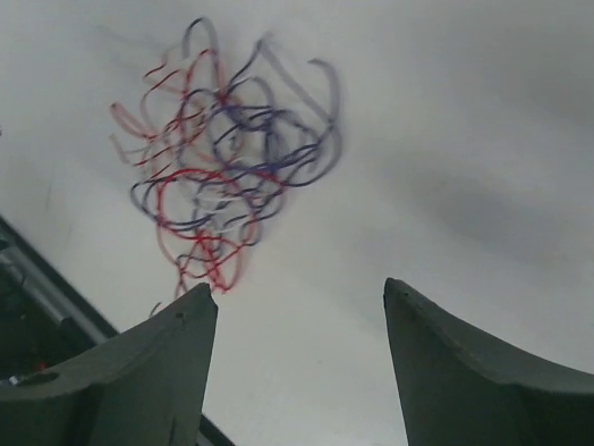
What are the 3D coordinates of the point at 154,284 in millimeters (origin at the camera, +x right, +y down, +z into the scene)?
(-109, 47, 339)

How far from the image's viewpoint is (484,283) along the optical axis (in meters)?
0.212

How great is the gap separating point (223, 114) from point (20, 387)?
9.58 inches

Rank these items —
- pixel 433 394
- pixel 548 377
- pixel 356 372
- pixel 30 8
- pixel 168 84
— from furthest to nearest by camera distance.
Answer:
pixel 30 8, pixel 168 84, pixel 356 372, pixel 433 394, pixel 548 377

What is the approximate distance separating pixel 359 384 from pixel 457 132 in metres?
0.148

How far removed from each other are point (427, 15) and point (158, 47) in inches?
7.49

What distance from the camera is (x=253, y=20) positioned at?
271mm

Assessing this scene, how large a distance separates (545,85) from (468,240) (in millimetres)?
76

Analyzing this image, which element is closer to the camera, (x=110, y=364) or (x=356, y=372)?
(x=110, y=364)

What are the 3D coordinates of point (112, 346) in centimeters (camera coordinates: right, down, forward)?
(-3.8, 2.6, 9.1)

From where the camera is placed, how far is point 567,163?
0.190 metres

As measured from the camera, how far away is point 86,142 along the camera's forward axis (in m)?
0.367

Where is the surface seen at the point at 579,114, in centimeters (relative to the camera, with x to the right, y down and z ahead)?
(12.1, -4.6, 18.7)

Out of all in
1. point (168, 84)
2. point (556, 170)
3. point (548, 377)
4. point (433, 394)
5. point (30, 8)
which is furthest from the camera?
point (30, 8)

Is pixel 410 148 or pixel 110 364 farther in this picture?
pixel 410 148

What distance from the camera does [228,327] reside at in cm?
30.2

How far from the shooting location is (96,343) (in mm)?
385

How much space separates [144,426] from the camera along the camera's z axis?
81 mm

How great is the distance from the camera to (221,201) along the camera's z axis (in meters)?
0.296

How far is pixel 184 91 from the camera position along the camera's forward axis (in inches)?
12.02

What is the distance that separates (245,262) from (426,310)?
7.41 inches

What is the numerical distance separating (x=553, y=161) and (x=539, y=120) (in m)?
0.019

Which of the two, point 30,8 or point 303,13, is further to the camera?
point 30,8
